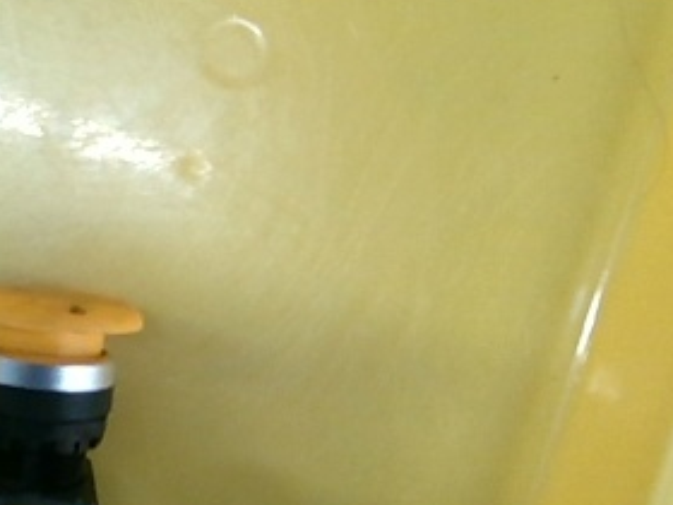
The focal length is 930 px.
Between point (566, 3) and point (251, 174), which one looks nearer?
point (251, 174)

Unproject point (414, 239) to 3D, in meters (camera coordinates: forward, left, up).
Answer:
(0.231, -0.018, 0.003)

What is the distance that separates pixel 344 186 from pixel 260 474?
7.1 centimetres

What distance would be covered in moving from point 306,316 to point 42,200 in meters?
0.07

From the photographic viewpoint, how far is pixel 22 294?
0.20 metres

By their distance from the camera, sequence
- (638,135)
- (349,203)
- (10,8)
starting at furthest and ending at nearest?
(638,135) > (349,203) > (10,8)

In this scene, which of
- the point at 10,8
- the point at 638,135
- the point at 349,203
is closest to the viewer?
the point at 10,8

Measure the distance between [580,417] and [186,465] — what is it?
3.91 inches

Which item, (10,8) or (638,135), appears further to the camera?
(638,135)

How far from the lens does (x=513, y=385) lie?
240 mm

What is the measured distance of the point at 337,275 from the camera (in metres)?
0.23

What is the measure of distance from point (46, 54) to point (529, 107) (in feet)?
0.39

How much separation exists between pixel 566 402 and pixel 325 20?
11.2 centimetres

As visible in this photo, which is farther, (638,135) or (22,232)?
(638,135)

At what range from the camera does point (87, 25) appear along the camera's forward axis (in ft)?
0.67

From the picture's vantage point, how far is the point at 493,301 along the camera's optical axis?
23.8 centimetres

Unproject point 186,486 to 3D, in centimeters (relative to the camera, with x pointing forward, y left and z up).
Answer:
(21.7, 3.6, -5.5)

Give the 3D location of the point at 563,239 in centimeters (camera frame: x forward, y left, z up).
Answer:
(24.3, -5.5, 0.3)

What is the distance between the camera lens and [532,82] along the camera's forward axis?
23.8 centimetres

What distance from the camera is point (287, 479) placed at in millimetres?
224

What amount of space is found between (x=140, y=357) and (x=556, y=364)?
0.342 feet

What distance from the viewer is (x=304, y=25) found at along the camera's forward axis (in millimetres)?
220

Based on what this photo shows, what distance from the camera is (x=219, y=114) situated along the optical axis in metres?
0.21
